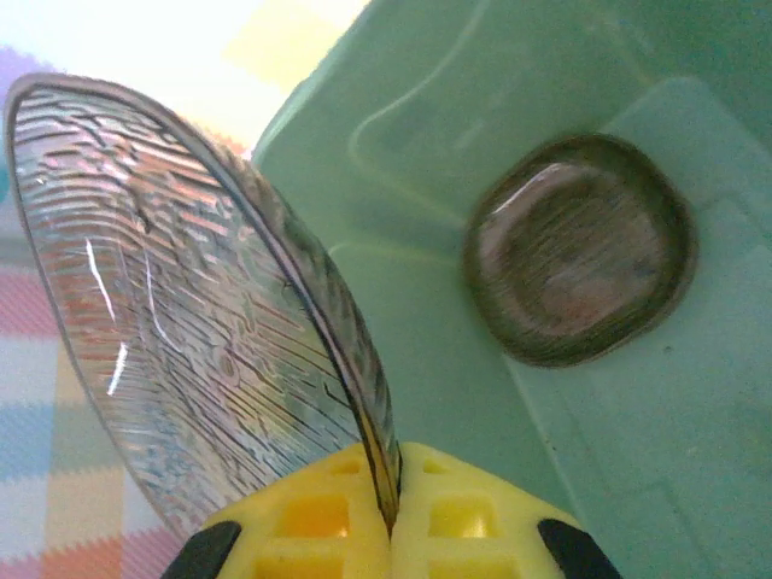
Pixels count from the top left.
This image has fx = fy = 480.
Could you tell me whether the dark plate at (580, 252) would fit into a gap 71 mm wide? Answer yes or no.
no
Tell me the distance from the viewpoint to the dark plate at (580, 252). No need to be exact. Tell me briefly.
Measured from the camera, the dark plate at (580, 252) is 307 mm away.
